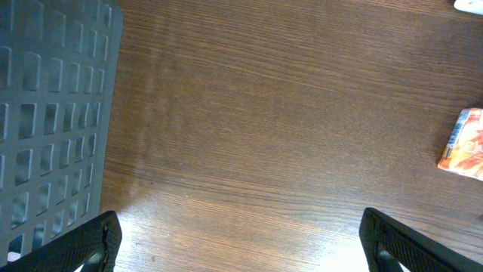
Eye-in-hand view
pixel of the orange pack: (464,145)
